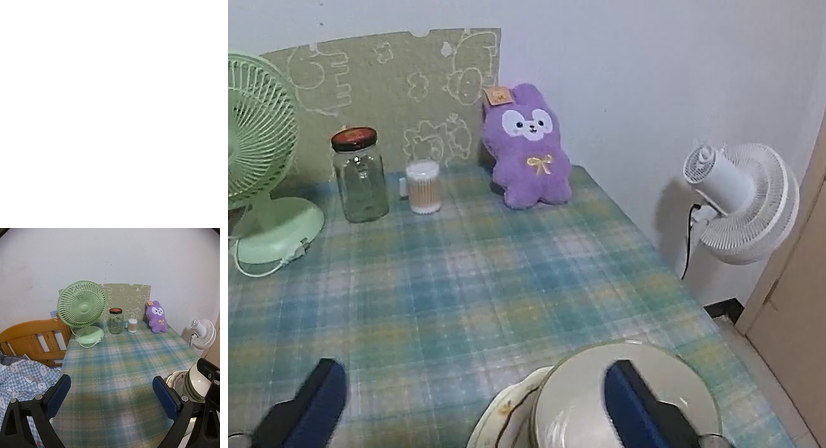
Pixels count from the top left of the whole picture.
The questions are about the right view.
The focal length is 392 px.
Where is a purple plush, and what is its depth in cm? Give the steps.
Position in the image: (531, 148)
Edge pixels: (489, 155), (560, 137)
Apparent span = √((560 − 489)² + (155 − 137)²) = 73 px
Real span ≈ 12.5 cm
Depth = focal length × real span ÷ apparent span = 392 × 12.5 ÷ 73 = 67.1 cm
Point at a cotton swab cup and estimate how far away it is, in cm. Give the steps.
Position in the image: (425, 187)
Edge pixels: (421, 160), (423, 213)
Apparent span = √((423 − 421)² + (213 − 160)²) = 53 px
Real span ≈ 8.8 cm
Depth = focal length × real span ÷ apparent span = 392 × 8.8 ÷ 53 = 65.1 cm
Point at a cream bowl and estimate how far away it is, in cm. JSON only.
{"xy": [578, 435], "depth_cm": 21.7}
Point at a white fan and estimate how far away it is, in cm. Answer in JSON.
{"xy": [740, 201], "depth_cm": 68.4}
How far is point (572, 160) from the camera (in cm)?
78.8
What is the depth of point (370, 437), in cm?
33.6
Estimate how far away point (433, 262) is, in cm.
53.8
